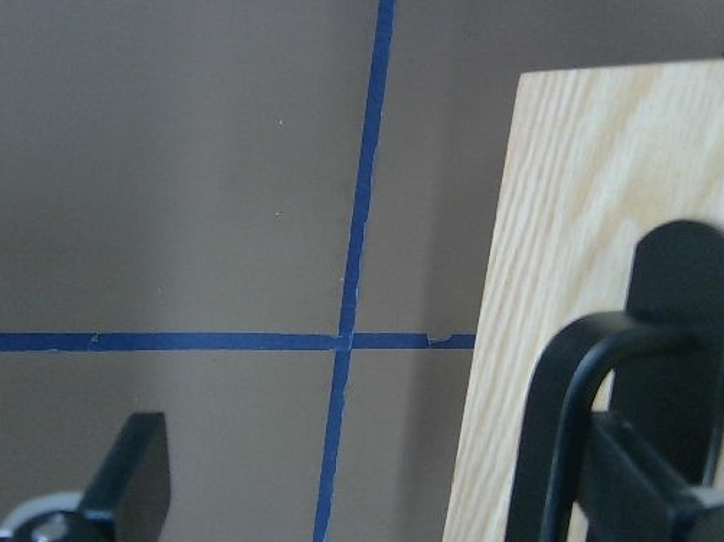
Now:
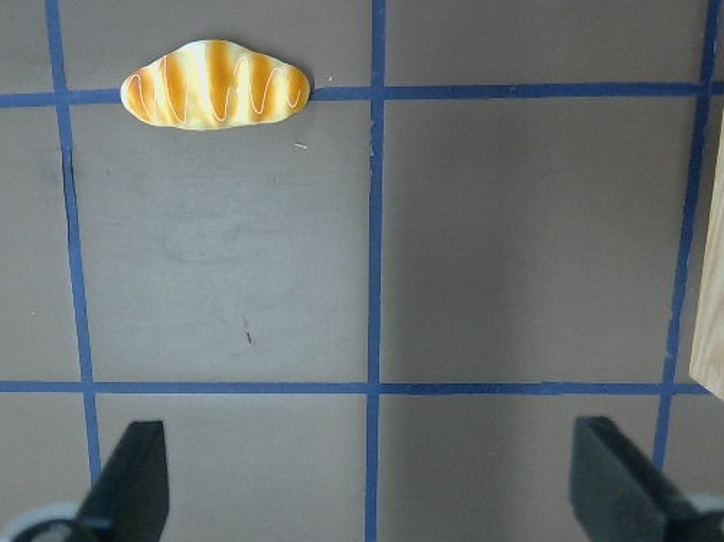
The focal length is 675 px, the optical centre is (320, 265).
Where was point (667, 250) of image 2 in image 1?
[299, 528]
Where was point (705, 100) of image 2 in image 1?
[345, 354]
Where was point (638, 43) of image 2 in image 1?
[264, 287]
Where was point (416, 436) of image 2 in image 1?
out of view
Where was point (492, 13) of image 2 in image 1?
[61, 238]
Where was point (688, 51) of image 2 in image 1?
[326, 298]
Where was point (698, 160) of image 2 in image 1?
[337, 425]
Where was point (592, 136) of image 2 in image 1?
[205, 399]
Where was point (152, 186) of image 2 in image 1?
out of view
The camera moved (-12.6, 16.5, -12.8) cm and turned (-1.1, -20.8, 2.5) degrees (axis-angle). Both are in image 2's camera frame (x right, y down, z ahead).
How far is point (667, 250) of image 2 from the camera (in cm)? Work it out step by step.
Same point in image 1: (299, 528)
Lens distortion: small
Corrected for the turn = (299, 528) rotated by (1.1, 20.8, -2.5) degrees = (564, 524)
Disparity in y = 524 - 250 = 274 px
Pixels from centre = 524 - 265 = 259 px
Depth = (focal length * move down - pixels from centre * move ahead) / disparity = (675 * 16.5 - 259 * (-12.8)) / 274 = (11137.5 - (-3315.2)) / 274 = 14452.7 / 274 = 52.7 cm
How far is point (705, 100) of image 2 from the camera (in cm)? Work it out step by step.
Same point in image 1: (345, 354)
Lens distortion: small
Corrected for the turn = (345, 354) rotated by (1.1, 20.8, -2.5) degrees = (609, 341)
Disparity in y = 341 - 100 = 241 px
Pixels from centre = 341 - 265 = 76 px
Depth = (focal length * move down - pixels from centre * move ahead) / disparity = (675 * 16.5 - 76 * (-12.8)) / 241 = (11137.5 - (-972.8)) / 241 = 12110.3 / 241 = 50.3 cm
